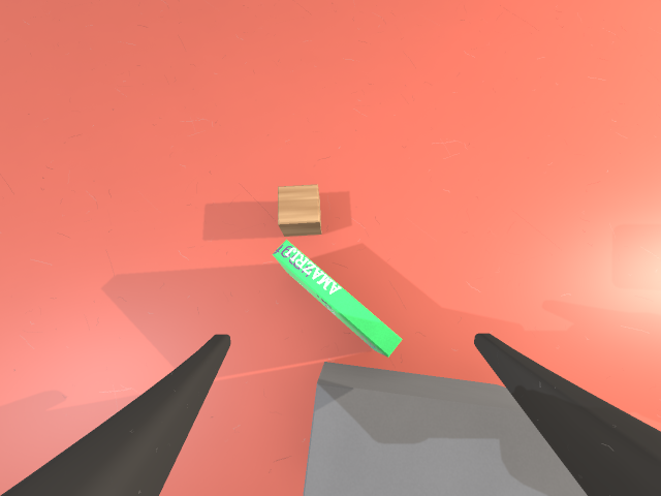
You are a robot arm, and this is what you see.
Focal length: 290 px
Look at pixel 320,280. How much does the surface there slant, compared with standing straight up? 89 deg
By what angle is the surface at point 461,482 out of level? 0 deg
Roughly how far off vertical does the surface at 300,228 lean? 0 deg
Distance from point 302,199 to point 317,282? 62 mm
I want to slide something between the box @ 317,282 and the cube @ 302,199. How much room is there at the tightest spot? 18 mm
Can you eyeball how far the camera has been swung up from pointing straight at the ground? 16 deg
